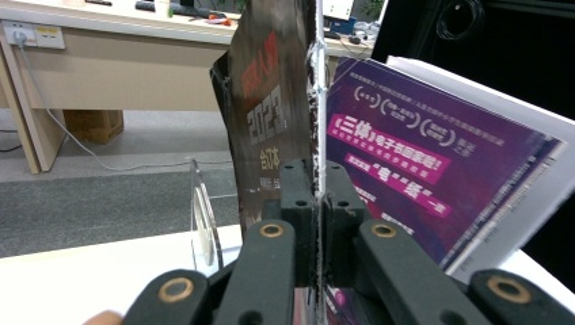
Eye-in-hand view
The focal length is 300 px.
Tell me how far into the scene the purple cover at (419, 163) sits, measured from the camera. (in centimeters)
24.1 centimeters
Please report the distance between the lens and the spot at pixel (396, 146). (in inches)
10.2 inches
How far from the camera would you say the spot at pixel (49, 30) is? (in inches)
43.2 inches
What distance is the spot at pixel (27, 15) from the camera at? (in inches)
41.1 inches
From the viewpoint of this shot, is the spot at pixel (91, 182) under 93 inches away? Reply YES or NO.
YES
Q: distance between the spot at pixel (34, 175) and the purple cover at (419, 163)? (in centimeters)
170.1 centimeters
